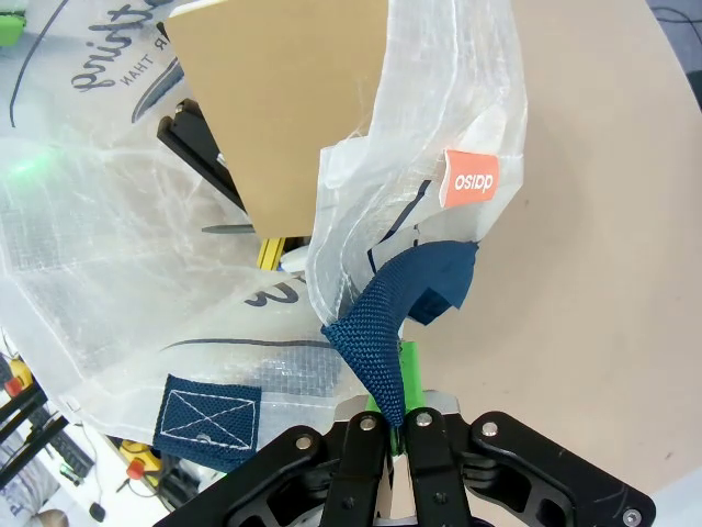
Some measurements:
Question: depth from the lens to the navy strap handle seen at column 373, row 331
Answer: 11.8 centimetres

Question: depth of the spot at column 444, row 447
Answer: 9.0 centimetres

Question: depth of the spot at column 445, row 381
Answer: 40.0 centimetres

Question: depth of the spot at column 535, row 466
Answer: 7.9 centimetres

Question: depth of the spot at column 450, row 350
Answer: 38.7 centimetres

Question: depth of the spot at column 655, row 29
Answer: 23.6 centimetres

